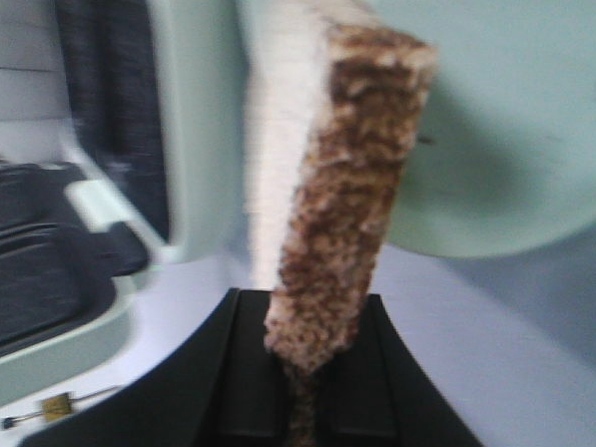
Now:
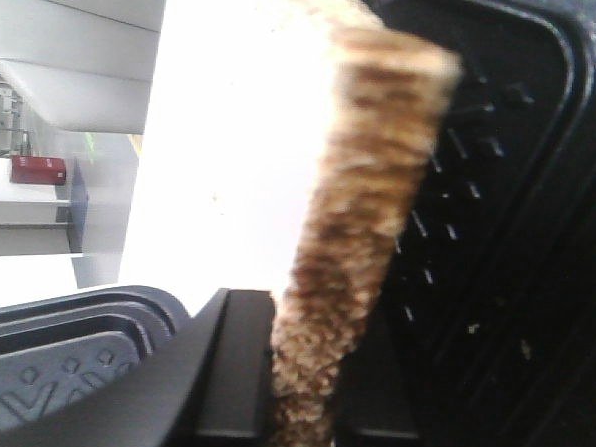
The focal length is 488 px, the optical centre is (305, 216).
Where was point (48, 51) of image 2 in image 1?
[0, 109]
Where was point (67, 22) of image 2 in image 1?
[11, 82]
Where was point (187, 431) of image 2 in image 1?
on the gripper
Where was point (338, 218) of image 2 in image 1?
moved
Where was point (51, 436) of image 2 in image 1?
on the gripper
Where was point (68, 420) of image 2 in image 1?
on the gripper
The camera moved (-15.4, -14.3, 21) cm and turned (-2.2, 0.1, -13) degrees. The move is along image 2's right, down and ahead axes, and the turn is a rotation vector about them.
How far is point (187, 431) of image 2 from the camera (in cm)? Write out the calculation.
Same point in image 1: it moves with the camera, so can't triangulate
Estimated depth ≈ 7.1 cm
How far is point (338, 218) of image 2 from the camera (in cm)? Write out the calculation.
Same point in image 1: it moved, so can't triangulate
Estimated depth ≈ 7.6 cm
